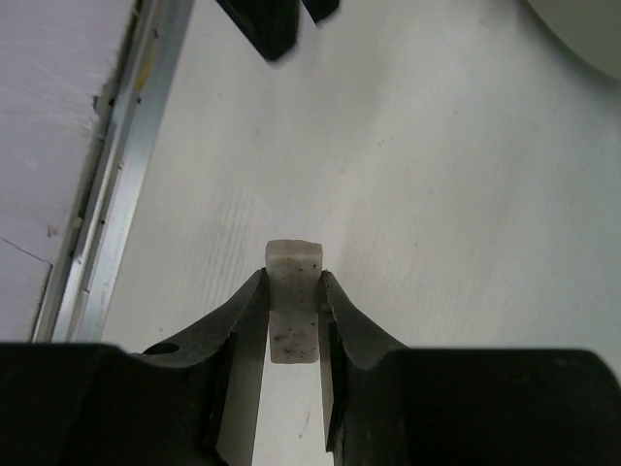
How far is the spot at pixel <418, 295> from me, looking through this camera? 260 millimetres
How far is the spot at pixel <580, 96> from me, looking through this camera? 260 millimetres
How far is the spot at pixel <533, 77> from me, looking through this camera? 262 millimetres
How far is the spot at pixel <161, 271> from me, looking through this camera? 267 millimetres
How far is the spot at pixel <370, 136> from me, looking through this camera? 264 millimetres
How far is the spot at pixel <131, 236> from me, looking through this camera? 268 millimetres
